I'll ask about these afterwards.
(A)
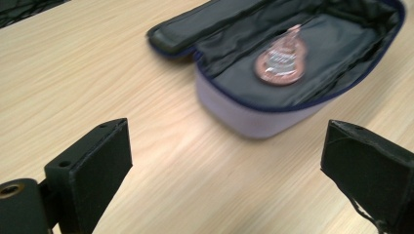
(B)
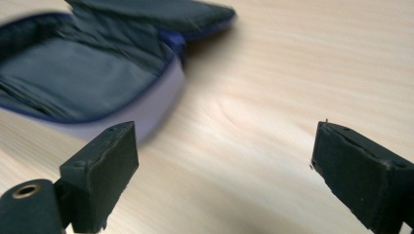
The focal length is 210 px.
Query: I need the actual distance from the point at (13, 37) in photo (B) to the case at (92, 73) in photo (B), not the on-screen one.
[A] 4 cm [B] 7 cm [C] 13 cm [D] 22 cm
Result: [C]
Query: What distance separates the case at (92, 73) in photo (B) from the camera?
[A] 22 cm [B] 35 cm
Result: [A]
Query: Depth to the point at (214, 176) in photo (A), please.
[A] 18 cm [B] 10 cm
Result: [A]
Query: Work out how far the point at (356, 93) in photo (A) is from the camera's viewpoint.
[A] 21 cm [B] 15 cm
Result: [A]
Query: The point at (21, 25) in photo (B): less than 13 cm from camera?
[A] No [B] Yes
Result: [A]
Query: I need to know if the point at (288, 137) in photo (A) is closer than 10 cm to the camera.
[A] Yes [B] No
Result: [B]
